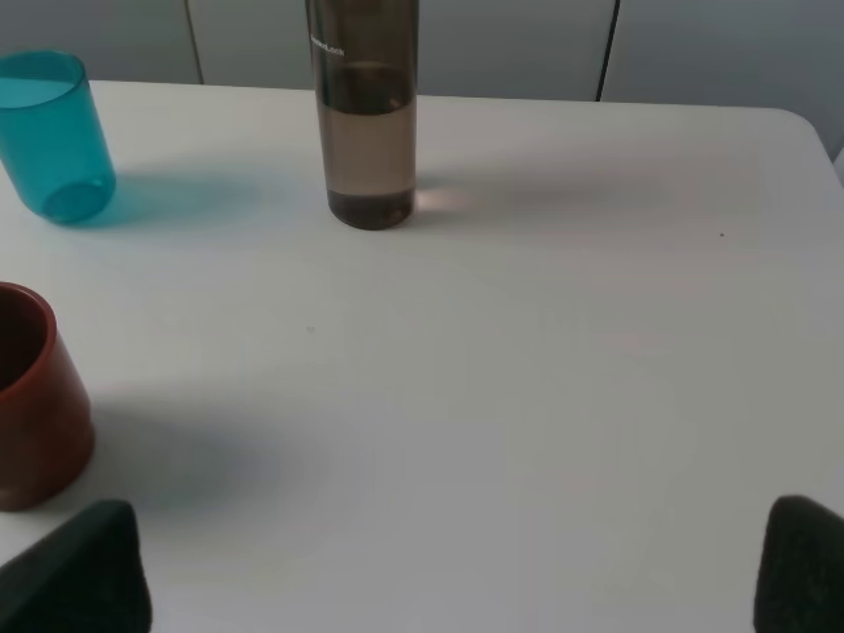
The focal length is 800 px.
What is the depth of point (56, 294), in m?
0.49
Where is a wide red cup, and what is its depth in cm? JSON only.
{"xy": [45, 408], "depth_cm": 36.1}
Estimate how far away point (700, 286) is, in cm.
51.9
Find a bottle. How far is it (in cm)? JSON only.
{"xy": [364, 46], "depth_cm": 44.6}
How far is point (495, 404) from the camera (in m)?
0.45
